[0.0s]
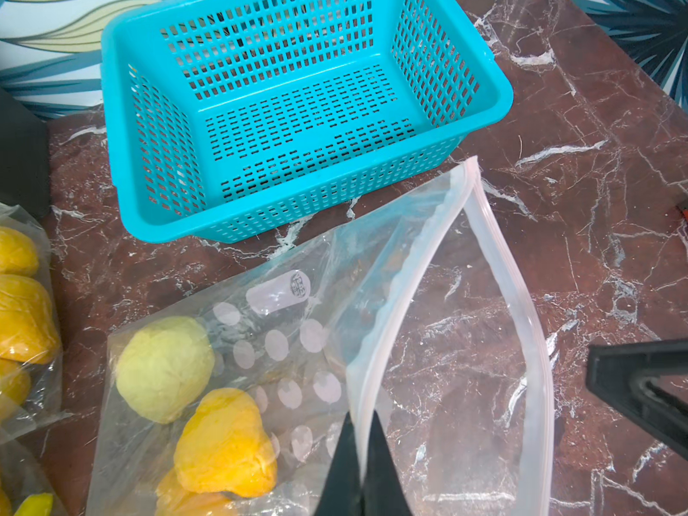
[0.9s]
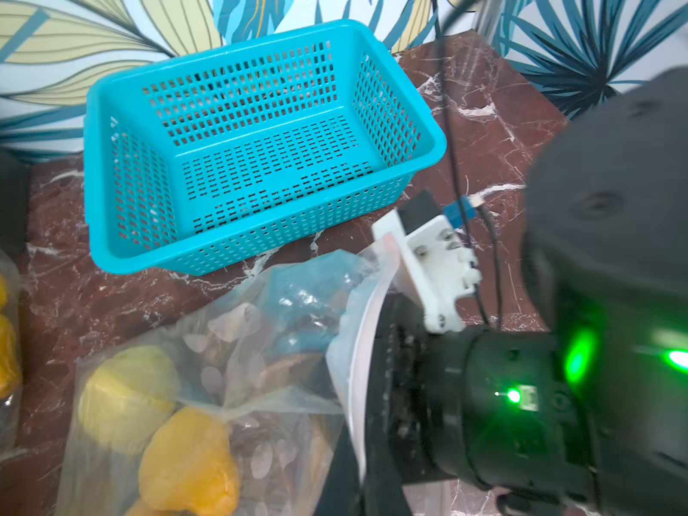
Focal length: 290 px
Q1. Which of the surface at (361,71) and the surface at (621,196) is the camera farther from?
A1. The surface at (361,71).

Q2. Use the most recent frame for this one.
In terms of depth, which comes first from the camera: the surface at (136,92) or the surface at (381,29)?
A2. The surface at (136,92).

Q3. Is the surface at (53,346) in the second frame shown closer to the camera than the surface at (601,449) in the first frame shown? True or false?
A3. False.

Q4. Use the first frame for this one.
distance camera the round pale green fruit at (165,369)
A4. 0.256 m.

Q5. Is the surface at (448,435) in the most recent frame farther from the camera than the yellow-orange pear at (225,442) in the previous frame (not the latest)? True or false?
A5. False.

